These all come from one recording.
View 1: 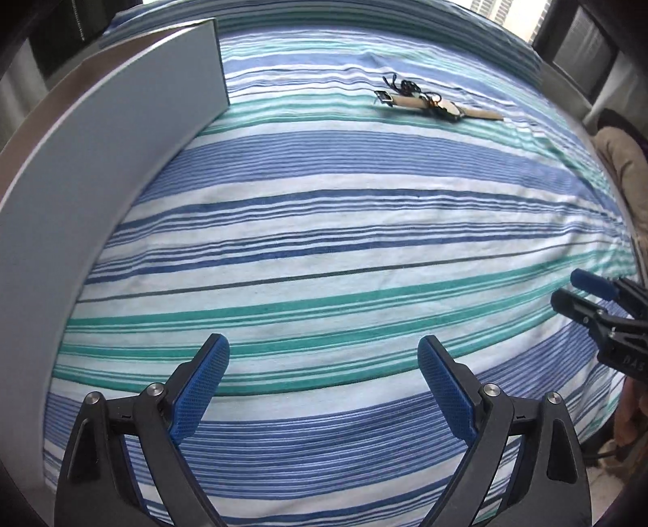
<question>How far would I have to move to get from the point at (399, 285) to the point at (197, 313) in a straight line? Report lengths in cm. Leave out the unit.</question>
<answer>11.9</answer>
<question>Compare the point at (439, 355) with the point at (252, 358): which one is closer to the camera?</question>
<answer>point at (439, 355)</answer>
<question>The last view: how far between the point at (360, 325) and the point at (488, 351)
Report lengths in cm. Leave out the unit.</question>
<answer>9.0</answer>
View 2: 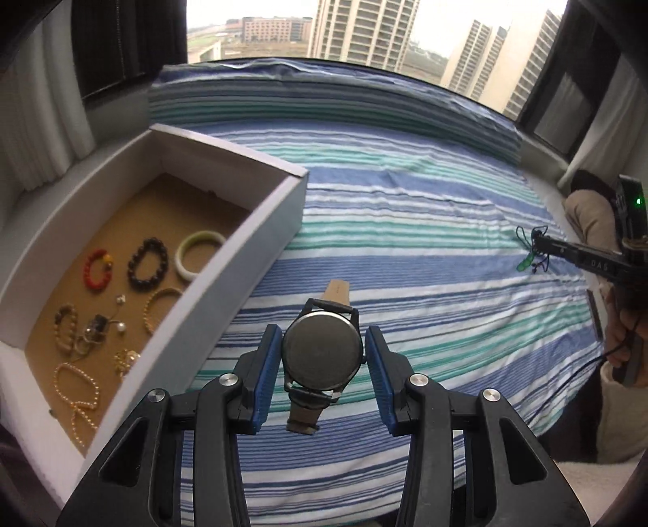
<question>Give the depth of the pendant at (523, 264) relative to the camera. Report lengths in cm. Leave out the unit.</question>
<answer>39.7</answer>
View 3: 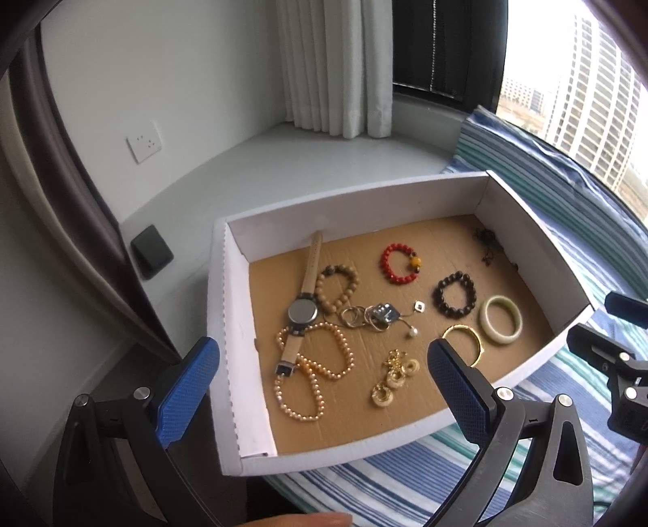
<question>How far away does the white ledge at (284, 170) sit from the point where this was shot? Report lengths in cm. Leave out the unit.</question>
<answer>57.0</answer>
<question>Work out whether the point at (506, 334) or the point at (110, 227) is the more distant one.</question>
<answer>point at (110, 227)</answer>
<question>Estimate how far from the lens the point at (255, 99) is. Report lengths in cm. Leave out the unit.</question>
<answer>65.0</answer>
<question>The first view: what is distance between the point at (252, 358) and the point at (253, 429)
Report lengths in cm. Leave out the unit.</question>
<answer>4.0</answer>
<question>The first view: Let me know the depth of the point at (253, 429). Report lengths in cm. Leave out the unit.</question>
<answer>10.9</answer>
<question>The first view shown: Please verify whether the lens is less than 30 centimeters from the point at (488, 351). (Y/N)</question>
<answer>Y</answer>
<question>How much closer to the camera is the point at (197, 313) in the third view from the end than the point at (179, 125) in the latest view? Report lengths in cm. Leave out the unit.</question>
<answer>39.6</answer>
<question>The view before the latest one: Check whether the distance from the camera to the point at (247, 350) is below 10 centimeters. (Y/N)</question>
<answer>N</answer>
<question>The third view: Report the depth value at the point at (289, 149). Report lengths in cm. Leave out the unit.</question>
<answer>64.0</answer>
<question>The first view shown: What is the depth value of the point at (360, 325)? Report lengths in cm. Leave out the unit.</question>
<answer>13.3</answer>
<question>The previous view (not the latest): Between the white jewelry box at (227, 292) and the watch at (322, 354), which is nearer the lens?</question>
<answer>watch</answer>
